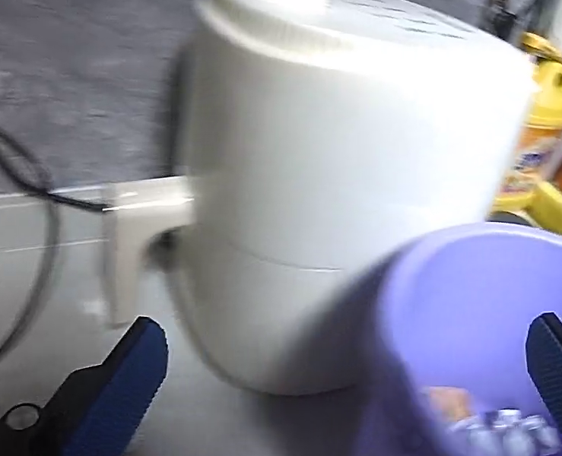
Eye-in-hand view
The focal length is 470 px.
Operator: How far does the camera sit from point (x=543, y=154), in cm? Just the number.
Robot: 53.8
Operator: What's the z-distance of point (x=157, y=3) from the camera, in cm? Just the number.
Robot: 34.1
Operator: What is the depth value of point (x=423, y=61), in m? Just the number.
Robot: 0.193
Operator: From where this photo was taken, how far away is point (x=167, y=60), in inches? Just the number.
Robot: 14.8
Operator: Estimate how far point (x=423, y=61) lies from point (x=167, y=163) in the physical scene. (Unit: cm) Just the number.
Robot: 30.0
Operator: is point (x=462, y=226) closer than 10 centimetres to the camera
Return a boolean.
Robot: False
